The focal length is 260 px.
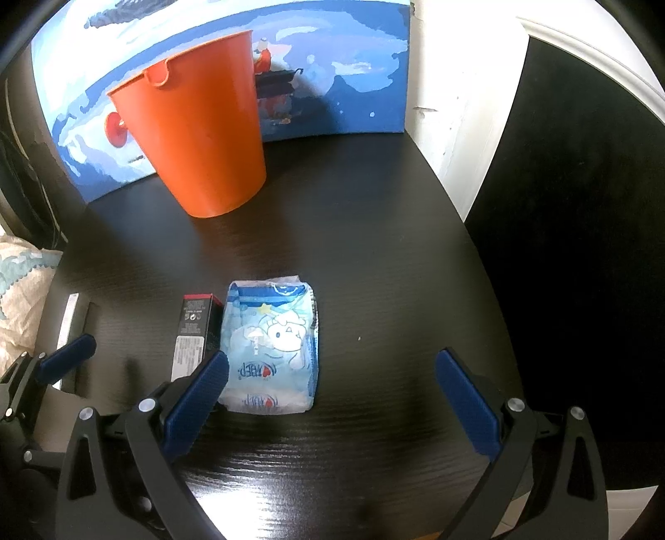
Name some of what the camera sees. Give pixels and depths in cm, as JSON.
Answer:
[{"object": "pale blue printed packet", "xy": [272, 344], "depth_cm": 13.2}]

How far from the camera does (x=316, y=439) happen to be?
119 millimetres

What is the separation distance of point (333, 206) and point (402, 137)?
0.149 m

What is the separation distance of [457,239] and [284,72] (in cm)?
23.3

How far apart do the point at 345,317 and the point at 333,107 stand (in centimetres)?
22.6

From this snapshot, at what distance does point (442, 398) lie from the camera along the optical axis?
12.6 cm

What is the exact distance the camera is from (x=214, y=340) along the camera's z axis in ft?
0.440

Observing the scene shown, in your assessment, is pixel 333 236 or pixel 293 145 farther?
pixel 293 145

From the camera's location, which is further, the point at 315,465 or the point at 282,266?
the point at 282,266

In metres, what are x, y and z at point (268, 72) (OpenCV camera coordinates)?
(-0.065, -0.213, 0.190)

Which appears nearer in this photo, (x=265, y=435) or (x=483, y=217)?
(x=265, y=435)

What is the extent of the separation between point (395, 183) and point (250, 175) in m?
0.128

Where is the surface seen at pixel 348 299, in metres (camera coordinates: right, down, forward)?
(0.010, 0.012, 0.160)

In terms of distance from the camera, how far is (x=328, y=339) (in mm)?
148

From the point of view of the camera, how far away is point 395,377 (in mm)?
134

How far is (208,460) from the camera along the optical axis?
0.110m

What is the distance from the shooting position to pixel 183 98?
10.4 cm

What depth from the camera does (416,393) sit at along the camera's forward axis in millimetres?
129
